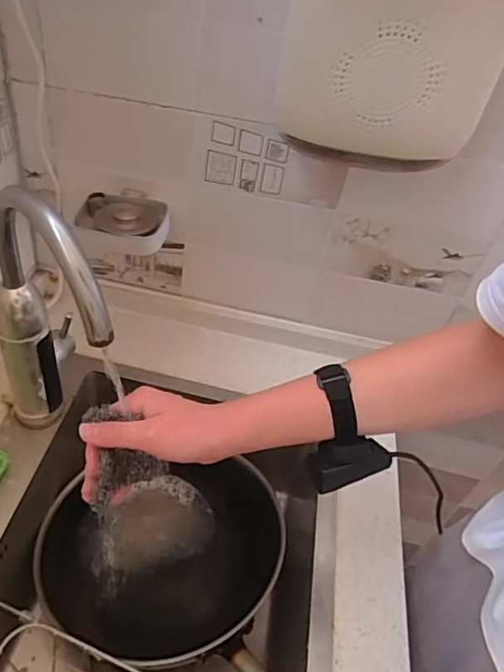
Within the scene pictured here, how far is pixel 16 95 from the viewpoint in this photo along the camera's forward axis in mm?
617

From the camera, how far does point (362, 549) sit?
2.086 feet

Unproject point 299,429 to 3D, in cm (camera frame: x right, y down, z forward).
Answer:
(3.6, 7.9, 45.7)

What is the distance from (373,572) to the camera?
621mm

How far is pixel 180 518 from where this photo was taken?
0.79 m

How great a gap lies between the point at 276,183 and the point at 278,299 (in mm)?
196

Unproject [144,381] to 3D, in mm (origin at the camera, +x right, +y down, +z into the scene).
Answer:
(-162, 65, 743)

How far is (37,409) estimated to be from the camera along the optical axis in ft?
2.11

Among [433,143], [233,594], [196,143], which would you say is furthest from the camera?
[233,594]

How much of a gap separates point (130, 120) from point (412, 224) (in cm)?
38.4

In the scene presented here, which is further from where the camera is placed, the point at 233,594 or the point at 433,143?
the point at 233,594

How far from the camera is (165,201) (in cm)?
68.4

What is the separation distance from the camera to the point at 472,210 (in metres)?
0.65

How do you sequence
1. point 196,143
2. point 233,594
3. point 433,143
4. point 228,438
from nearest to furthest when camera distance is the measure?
point 228,438 → point 433,143 → point 196,143 → point 233,594

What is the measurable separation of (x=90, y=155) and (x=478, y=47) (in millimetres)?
470

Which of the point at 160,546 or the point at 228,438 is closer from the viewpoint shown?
the point at 228,438

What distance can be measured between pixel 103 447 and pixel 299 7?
416 mm

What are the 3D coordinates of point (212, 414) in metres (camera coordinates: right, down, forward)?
(-0.038, 0.066, 0.447)

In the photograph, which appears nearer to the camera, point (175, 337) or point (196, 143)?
point (196, 143)

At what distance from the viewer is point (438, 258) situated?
27.78 inches

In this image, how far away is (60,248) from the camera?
37.6cm

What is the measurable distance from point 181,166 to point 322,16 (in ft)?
0.92

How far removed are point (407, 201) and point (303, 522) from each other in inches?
19.98
